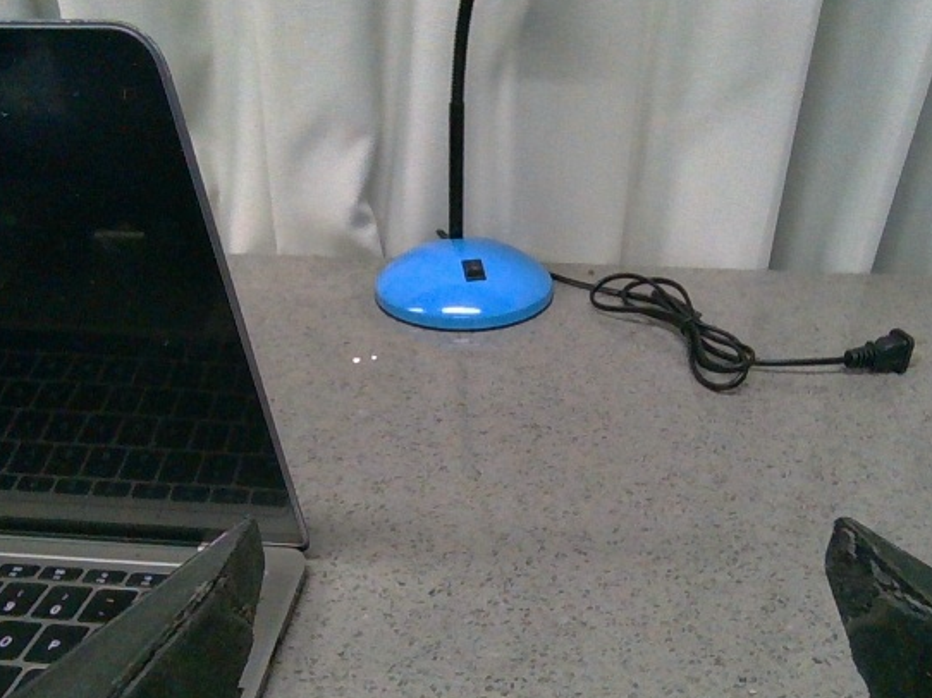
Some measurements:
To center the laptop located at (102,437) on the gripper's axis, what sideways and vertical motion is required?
Left by 16 cm, down by 8 cm

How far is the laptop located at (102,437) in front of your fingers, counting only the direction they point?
15 cm

